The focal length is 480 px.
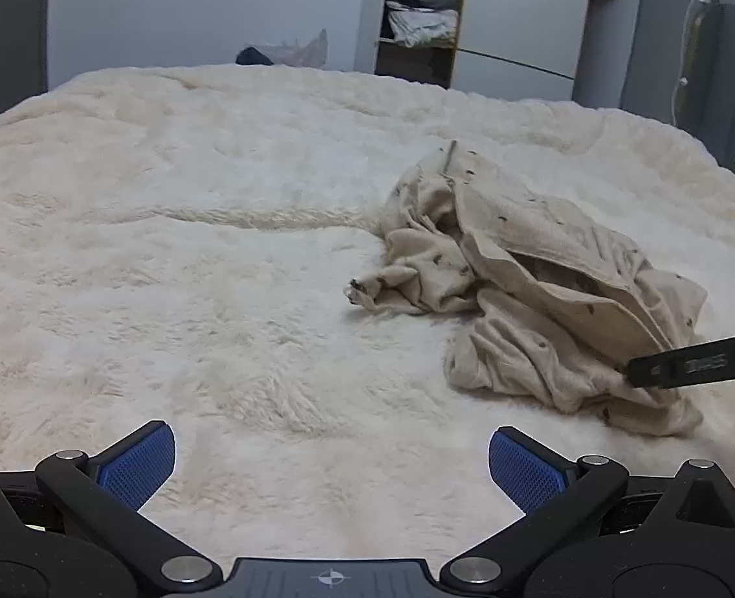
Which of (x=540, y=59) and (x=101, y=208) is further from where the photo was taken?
(x=540, y=59)

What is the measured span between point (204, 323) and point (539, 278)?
24.9 centimetres

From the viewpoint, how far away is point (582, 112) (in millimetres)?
1248

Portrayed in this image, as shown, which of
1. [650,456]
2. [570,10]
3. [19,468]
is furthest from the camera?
[570,10]

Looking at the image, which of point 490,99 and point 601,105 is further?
point 601,105

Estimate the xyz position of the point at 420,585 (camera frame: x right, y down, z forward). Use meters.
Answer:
(0.008, 0.038, 0.058)

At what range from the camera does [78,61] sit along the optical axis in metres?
1.96

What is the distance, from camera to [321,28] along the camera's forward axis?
1968 millimetres

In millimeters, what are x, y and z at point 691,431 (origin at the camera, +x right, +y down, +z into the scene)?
(261, 101, 316)

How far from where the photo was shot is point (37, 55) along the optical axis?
1.81 meters

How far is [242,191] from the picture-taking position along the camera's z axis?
19.76 inches

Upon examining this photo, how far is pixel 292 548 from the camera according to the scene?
19.7 centimetres

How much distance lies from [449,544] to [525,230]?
9.92 inches

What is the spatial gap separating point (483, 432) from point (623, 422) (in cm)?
11.8

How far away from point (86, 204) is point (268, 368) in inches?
11.84

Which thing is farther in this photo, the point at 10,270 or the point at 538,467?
the point at 10,270

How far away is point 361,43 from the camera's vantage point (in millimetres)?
1944

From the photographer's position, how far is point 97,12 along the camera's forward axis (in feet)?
6.06

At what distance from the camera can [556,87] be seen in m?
1.94

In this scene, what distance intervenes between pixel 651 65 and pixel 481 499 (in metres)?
2.20

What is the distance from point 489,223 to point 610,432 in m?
0.19

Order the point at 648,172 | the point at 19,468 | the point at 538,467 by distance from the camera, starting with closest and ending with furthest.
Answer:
the point at 538,467, the point at 19,468, the point at 648,172

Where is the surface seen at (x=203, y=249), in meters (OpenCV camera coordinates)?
(-0.138, -0.042, 0.395)
